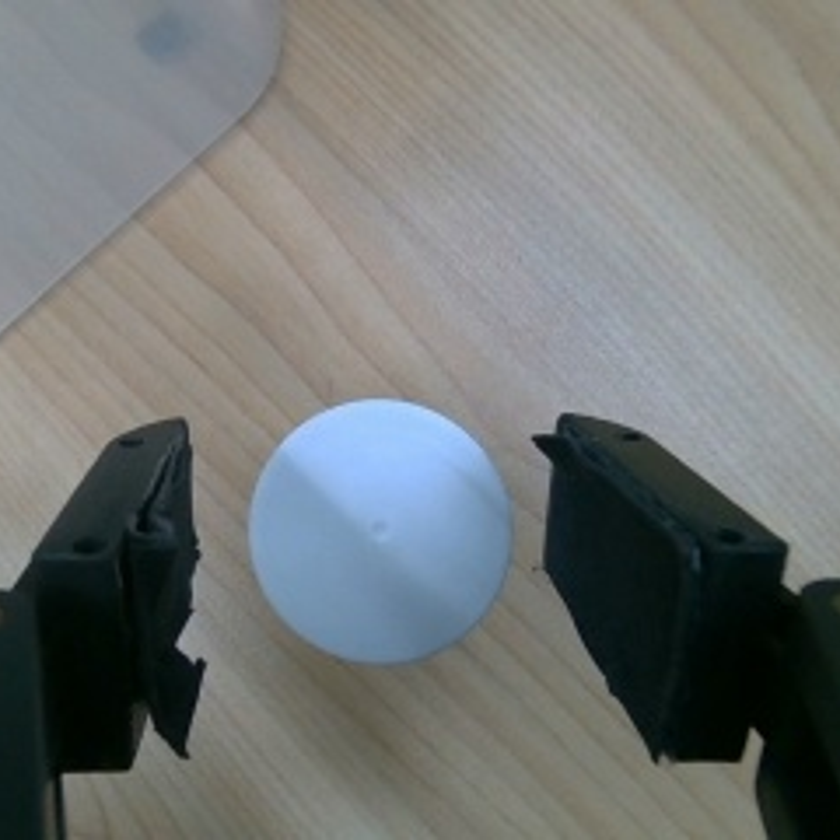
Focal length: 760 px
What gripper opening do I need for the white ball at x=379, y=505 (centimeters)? around 3.8 centimeters
